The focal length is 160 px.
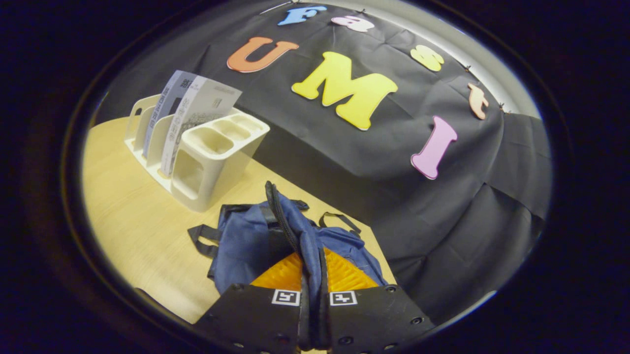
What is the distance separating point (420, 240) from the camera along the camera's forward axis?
0.68 metres

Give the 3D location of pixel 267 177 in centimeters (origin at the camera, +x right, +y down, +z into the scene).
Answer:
(-16.8, -6.1, 59.4)

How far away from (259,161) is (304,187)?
230mm

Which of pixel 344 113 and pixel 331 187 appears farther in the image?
pixel 331 187

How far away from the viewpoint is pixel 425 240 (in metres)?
0.67

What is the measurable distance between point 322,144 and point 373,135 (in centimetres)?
20.7

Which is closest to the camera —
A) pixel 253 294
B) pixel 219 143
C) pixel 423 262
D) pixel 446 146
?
pixel 253 294

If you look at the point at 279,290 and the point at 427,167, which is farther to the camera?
the point at 427,167

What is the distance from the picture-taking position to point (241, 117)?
1.235 feet

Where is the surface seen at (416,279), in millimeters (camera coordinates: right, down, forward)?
(598, 576, 648)

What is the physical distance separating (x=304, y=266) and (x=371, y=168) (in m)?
0.57

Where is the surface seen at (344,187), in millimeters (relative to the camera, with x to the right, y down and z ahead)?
(133, -18, 651)

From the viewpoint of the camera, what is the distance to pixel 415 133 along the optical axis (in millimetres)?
526

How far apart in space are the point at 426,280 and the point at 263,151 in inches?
43.76

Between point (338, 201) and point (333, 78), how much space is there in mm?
606

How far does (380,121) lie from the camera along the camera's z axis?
54.1 cm

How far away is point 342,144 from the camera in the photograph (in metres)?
0.59

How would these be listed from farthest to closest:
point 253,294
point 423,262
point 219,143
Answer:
point 423,262, point 219,143, point 253,294

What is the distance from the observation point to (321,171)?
63.4 cm

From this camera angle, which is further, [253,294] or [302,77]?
[302,77]

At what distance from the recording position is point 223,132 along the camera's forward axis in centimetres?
31.8

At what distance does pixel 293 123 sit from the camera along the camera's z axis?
0.58 metres

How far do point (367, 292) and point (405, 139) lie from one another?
0.66m
